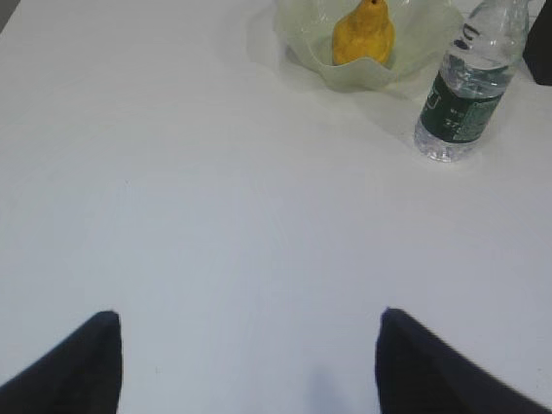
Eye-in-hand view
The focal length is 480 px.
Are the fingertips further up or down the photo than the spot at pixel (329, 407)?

up

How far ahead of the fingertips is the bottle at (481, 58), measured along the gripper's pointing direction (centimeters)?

31.7 centimeters

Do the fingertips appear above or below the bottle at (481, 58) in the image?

below

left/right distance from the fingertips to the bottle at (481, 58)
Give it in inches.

7.6 inches right

